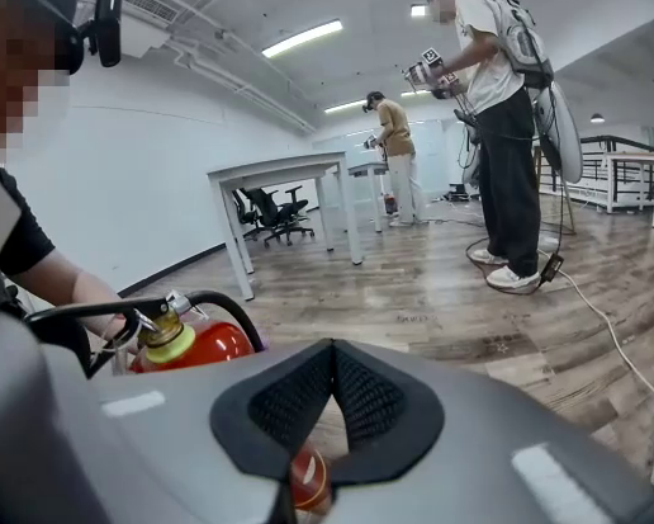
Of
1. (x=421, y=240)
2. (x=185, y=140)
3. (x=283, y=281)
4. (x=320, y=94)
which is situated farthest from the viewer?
(x=320, y=94)

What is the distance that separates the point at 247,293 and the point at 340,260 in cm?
68.9

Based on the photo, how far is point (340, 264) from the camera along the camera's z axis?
53.02 inches

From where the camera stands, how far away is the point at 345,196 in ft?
3.68

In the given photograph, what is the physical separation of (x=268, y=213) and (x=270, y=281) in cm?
107.8

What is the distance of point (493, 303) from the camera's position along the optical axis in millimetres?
600

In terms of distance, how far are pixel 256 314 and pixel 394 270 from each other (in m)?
0.80

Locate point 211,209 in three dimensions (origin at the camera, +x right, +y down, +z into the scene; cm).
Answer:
(-176.7, -76.5, 260.2)

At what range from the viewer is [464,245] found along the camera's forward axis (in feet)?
3.85

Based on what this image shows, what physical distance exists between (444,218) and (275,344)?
2.18 m

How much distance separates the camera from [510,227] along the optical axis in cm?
59.8

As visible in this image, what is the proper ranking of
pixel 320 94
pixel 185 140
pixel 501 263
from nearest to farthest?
pixel 501 263 → pixel 185 140 → pixel 320 94

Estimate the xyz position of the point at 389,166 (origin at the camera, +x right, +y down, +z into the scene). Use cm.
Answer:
(67.6, -102.7, 185.6)

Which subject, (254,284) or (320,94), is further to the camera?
(320,94)

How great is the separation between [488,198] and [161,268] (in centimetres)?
308.7

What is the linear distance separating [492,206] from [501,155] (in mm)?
318

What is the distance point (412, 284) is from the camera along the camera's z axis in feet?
2.94

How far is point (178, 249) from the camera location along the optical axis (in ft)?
7.01

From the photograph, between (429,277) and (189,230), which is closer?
(429,277)

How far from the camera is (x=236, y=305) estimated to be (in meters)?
0.21

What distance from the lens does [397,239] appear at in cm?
163.8

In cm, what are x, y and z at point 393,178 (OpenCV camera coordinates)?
(71.9, -90.4, 188.1)

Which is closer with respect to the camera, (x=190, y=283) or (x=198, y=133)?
(x=190, y=283)
